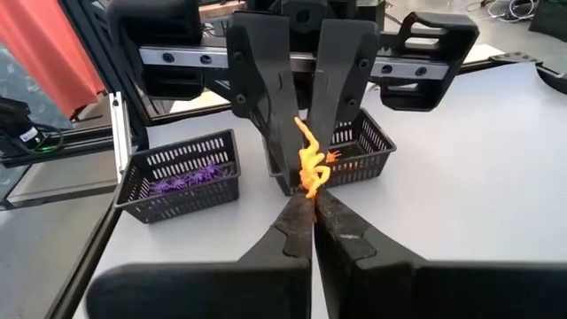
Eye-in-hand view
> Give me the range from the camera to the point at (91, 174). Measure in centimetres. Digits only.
187.0
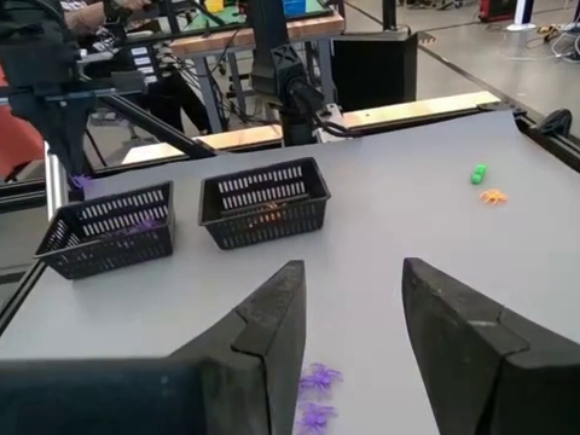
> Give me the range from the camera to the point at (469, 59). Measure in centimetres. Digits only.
345.9
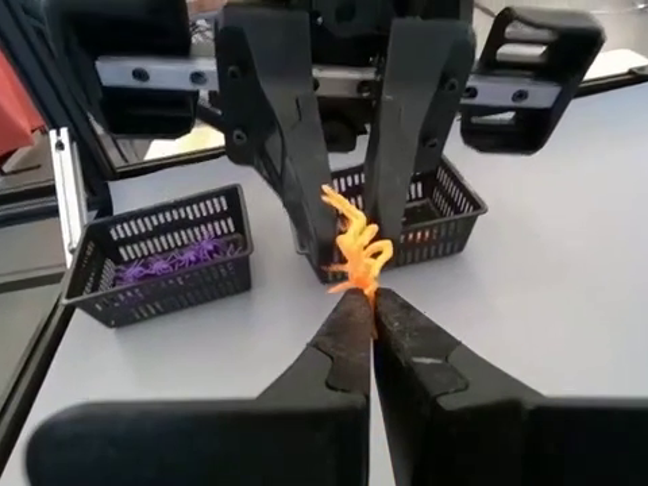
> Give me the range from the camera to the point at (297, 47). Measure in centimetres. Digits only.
13.5
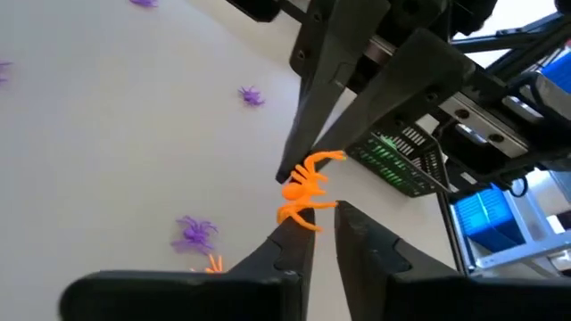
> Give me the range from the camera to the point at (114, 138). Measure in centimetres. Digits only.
22.2
